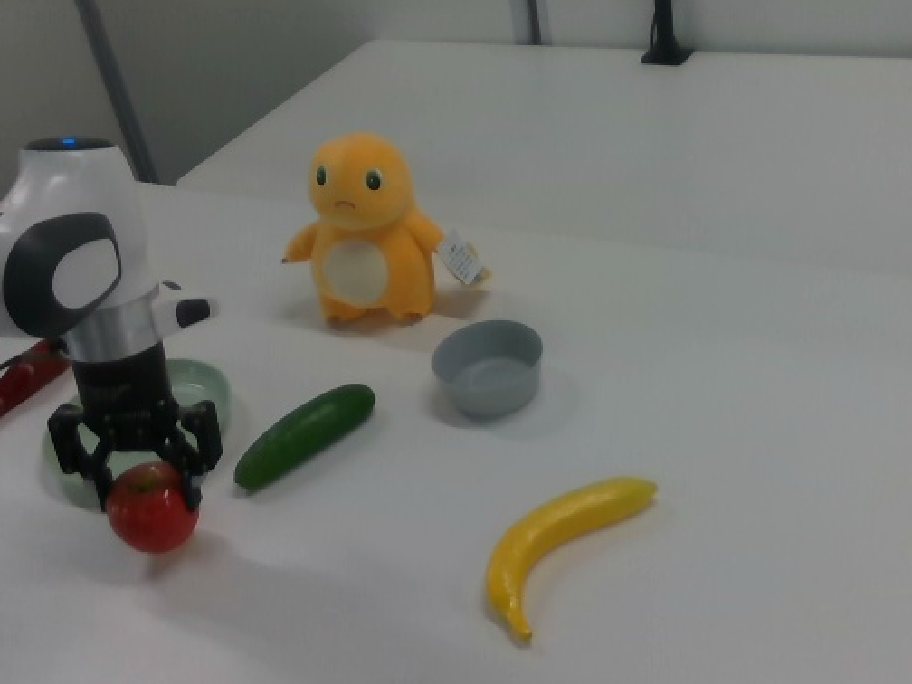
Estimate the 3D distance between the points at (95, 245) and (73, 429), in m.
0.232
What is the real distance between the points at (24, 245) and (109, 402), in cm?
19.4
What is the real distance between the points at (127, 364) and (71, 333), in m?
0.052
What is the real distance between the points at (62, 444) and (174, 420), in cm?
10.6
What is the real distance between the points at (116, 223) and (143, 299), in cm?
7.2
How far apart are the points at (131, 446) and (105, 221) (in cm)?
23.0
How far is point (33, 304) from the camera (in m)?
0.787
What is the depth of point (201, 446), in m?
0.971
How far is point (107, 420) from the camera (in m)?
0.966
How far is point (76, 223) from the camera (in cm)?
82.1
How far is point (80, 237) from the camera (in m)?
0.812
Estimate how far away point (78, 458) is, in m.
0.997
